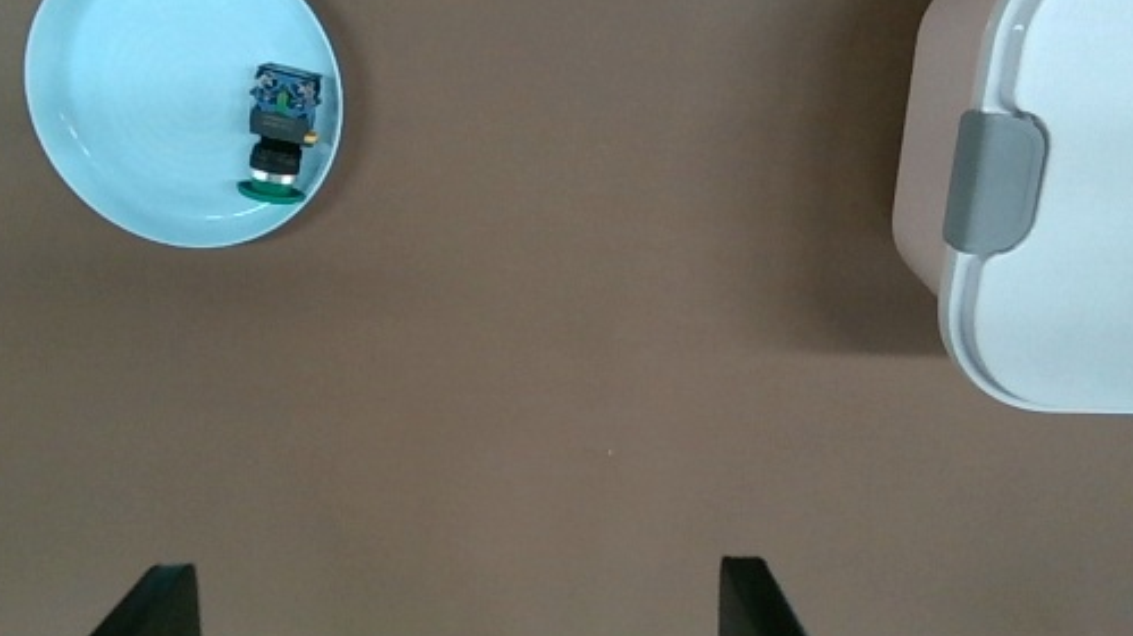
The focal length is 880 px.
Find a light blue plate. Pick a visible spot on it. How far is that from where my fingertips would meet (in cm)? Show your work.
Where the fingertips would meet: at (465, 574), depth ~ 16.4 cm
Light blue plate: at (153, 37), depth ~ 51.9 cm
Ahead = object depth - fingertip depth = 51.9 - 16.4 = 35.5 cm
Right of the fingertips ~ -20.7 cm
Down from the fingertips ~ -18.3 cm
Distance = sqrt(ahead**2 + right**2 + down**2) = sqrt(35.5**2 + (-20.7)**2 + (-18.3)**2) = 45.0 cm
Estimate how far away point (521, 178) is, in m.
0.549
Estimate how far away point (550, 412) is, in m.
0.599
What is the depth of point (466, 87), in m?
0.531
